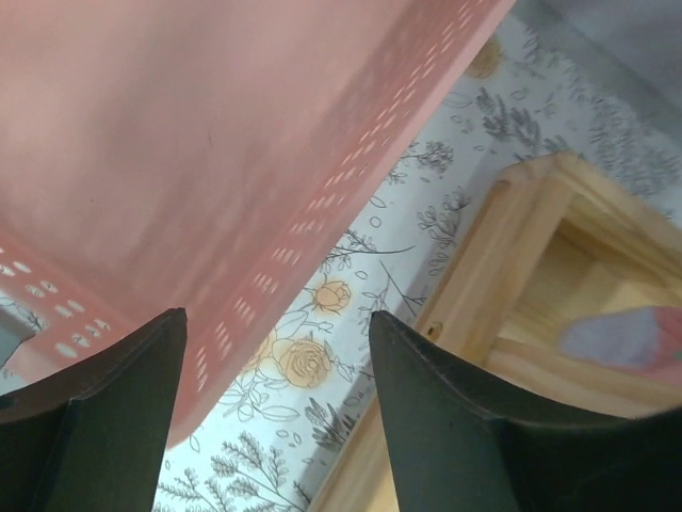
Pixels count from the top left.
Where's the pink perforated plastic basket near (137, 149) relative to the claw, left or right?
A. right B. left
B
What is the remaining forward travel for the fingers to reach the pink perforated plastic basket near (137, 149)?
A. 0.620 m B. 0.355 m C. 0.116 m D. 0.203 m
C
